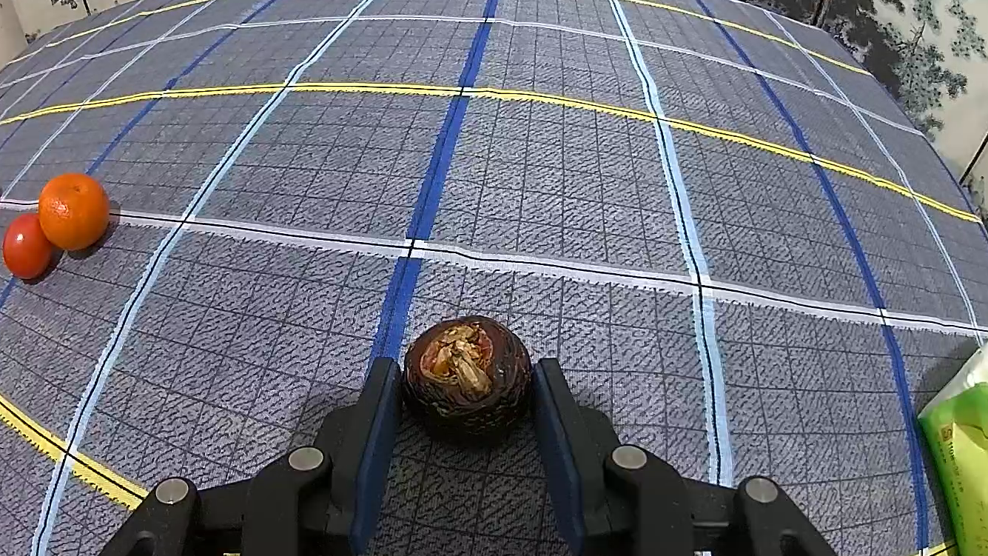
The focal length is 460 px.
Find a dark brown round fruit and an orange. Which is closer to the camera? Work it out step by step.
Dark brown round fruit: at (467, 370), depth ≈ 10.5 cm
Orange: at (72, 203), depth ≈ 14.4 cm
Depths: 10.5 < 14.4
Closer: dark brown round fruit
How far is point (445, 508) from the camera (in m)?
0.10
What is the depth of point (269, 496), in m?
0.07
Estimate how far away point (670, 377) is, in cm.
12.7
